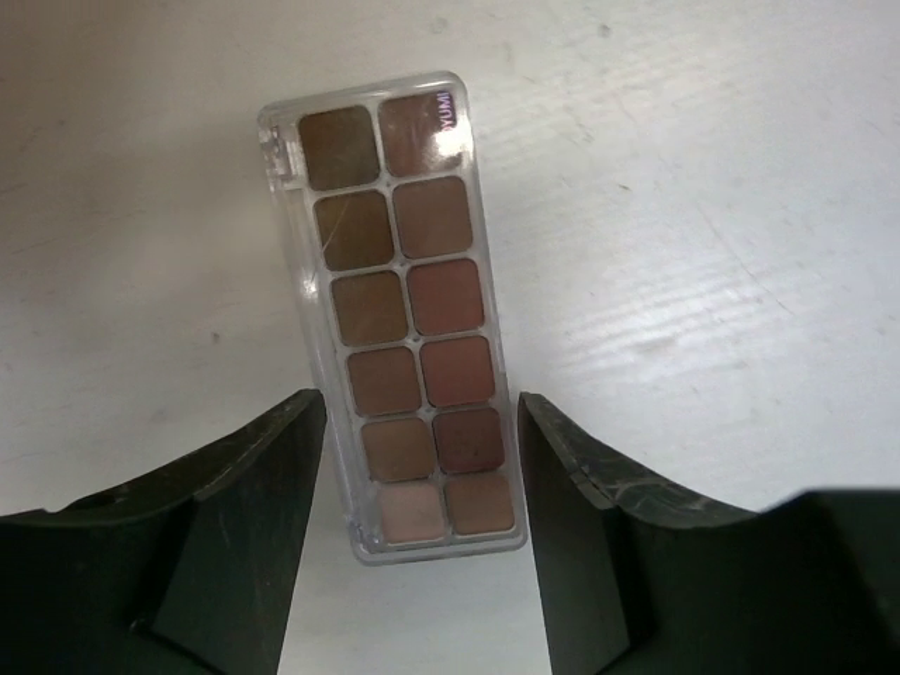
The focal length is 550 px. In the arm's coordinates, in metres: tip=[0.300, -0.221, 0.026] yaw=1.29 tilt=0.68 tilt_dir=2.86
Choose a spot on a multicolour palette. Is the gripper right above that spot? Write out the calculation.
Multicolour palette: at (373, 175)
Spot straight below the gripper: (420, 398)
Gap right in the picture ≈ -0.011 m
Gap up in the picture ≈ 0.060 m
Picture right, in the arm's axes = (cos(yaw), sin(yaw)) = (cos(1.29), sin(1.29)) = (0.277, 0.961)
Picture up, in the arm's axes = (-sin(yaw), cos(yaw)) = (-0.961, 0.277)
Move = gap right · picture right + gap up · picture up = -0.011 · (0.277, 0.961) + 0.060 · (-0.961, 0.277) = (-0.061, 0.006) m
New position = tip + move = (0.300, -0.221) + (-0.061, 0.006) = (0.239, -0.215) m
Distance to move = √((-0.061)² + 0.006²) = 0.061 m
Lined up (within 0.02 m)? 0.061 ≥ 0.02, so no
